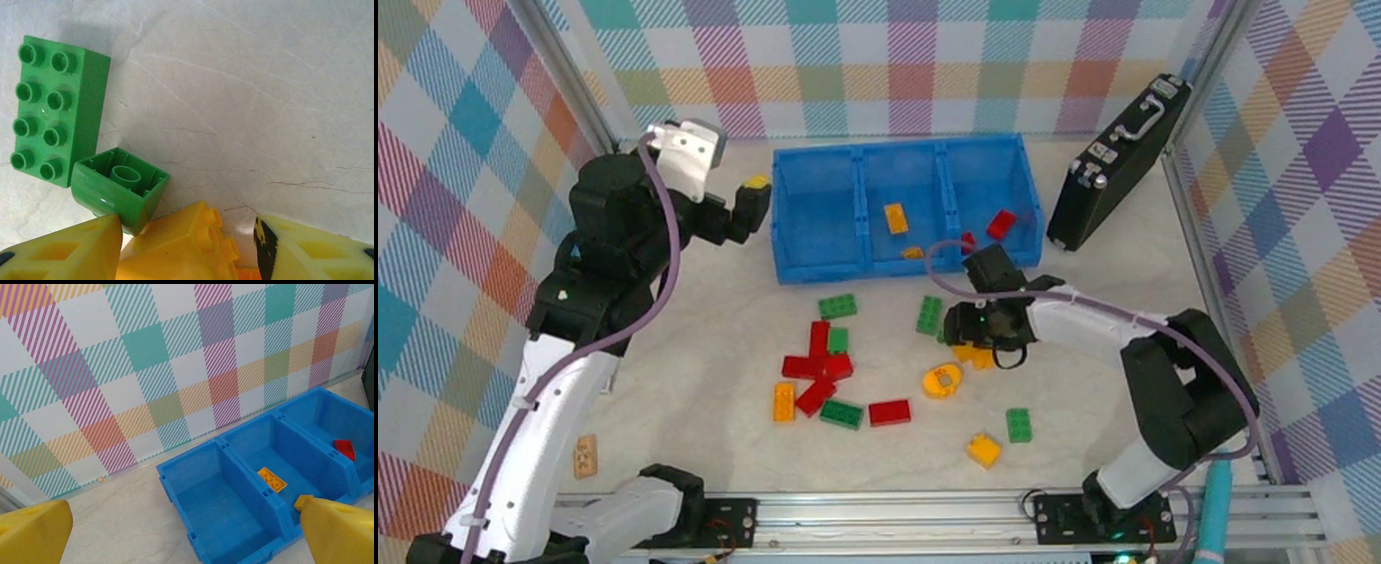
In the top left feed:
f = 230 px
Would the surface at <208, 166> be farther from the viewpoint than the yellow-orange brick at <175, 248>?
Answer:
Yes
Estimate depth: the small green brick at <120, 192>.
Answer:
8.7 centimetres
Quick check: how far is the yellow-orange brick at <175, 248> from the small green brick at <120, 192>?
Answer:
2.9 centimetres
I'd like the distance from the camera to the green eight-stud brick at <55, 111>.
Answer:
9.7 centimetres
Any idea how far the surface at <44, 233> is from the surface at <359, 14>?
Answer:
18.9 centimetres
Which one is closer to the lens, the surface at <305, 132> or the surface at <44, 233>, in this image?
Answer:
The surface at <305, 132>
